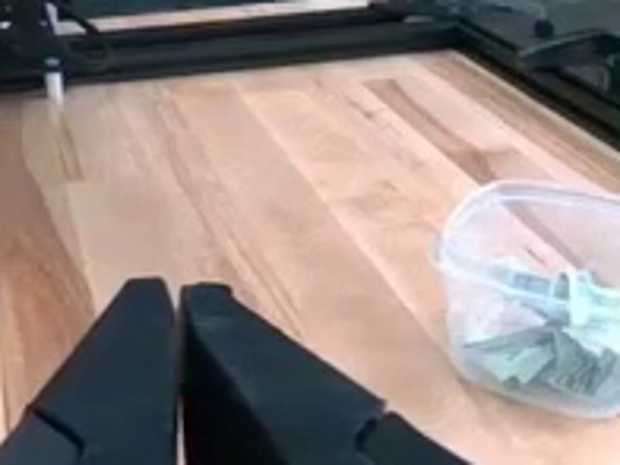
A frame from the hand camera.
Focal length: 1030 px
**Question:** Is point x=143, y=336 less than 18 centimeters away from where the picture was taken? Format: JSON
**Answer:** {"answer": true}

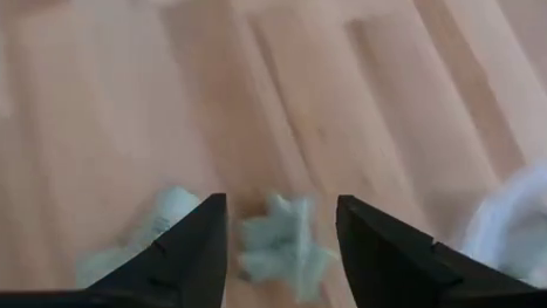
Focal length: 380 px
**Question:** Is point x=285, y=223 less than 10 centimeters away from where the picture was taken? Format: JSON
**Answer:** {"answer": false}

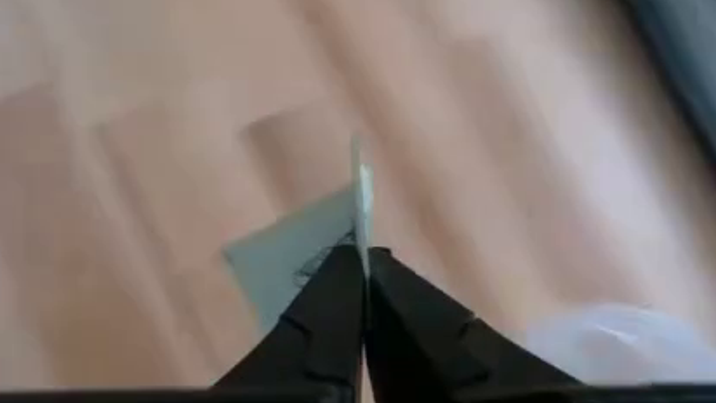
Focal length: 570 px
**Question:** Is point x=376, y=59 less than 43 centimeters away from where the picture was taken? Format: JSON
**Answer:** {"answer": true}

